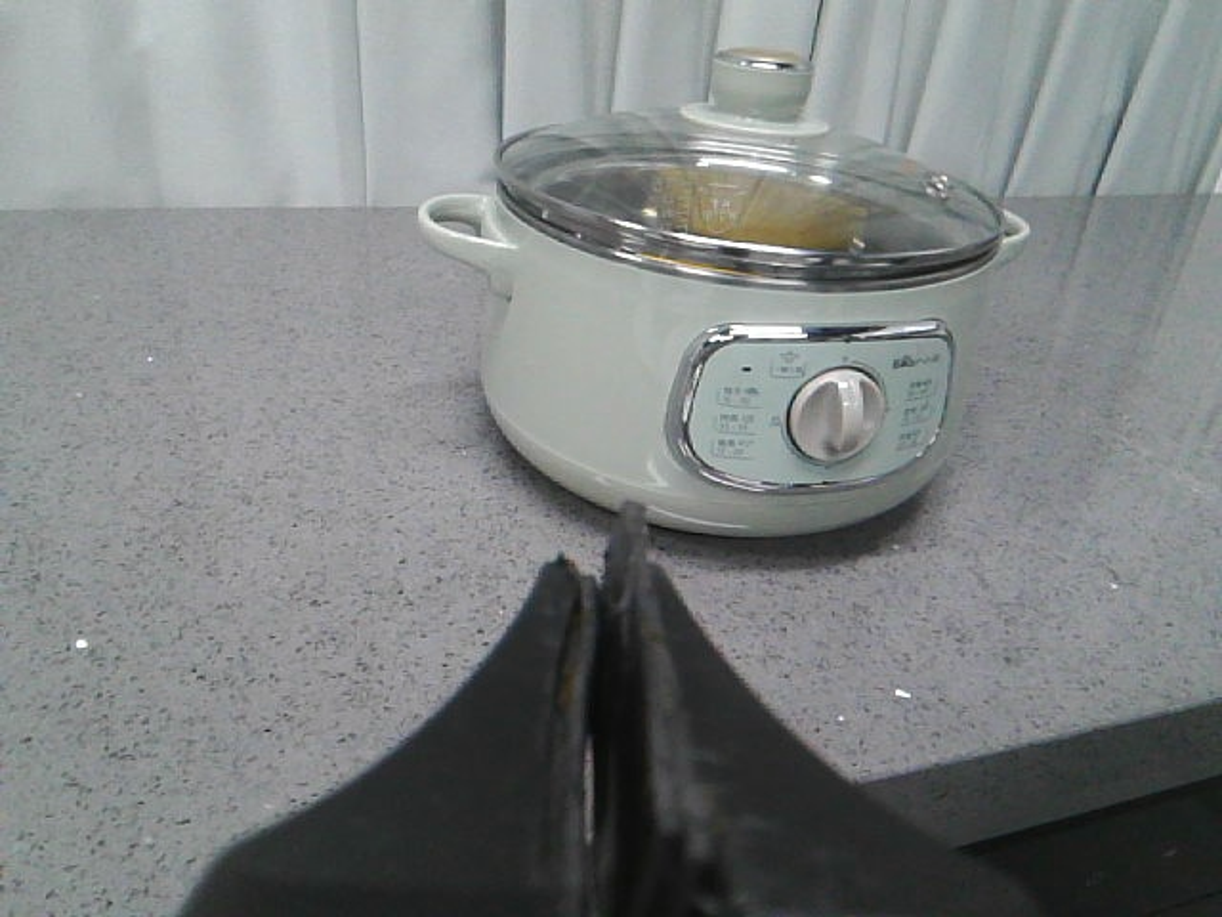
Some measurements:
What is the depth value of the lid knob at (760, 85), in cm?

Approximately 41.3 centimeters

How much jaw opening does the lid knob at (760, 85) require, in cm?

Approximately 3.0 centimeters

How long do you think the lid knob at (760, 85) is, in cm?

Approximately 4.3 centimeters

